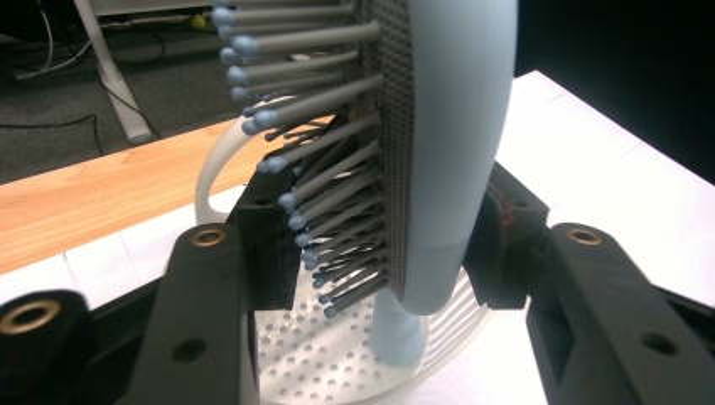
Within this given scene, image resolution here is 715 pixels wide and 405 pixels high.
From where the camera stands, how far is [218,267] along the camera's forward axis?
0.224ft

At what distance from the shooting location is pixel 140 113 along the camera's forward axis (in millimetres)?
1231

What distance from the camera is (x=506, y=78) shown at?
0.06 metres

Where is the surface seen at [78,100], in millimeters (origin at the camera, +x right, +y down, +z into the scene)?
(-975, -357, 1265)

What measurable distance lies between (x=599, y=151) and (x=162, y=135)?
1.25 metres

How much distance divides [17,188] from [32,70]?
1.43 metres

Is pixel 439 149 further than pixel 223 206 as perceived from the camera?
No

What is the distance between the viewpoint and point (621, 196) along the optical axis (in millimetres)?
343

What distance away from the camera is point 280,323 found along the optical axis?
21.7cm

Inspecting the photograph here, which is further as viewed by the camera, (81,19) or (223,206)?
(81,19)

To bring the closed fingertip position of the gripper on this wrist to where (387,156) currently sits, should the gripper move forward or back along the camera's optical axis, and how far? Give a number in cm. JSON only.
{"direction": "back", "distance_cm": 3.3}

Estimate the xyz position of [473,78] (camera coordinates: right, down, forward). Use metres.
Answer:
(0.018, -0.020, 0.058)

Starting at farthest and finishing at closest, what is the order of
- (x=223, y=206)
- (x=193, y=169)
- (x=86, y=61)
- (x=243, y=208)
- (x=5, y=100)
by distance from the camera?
(x=86, y=61), (x=5, y=100), (x=193, y=169), (x=223, y=206), (x=243, y=208)

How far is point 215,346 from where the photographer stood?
52 millimetres

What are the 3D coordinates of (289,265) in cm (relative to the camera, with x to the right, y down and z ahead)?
(-1.6, 1.5, 8.8)

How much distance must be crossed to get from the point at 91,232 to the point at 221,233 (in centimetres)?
24.4

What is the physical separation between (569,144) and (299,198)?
1.270 ft

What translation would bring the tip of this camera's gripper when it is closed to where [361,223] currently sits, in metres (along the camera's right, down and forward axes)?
(-0.004, 0.010, -0.020)

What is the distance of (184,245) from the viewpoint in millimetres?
74

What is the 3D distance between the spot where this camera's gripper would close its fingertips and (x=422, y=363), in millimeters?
151

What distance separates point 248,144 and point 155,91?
4.176ft

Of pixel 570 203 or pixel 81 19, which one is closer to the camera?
pixel 570 203

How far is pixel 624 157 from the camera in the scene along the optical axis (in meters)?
0.38

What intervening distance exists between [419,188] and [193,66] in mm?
1680

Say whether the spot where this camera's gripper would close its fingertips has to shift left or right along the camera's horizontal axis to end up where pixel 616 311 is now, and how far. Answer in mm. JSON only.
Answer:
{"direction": "right", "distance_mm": 36}

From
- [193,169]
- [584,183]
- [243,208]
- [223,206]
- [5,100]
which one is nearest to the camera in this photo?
[243,208]

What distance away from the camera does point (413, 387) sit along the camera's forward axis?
0.21 metres
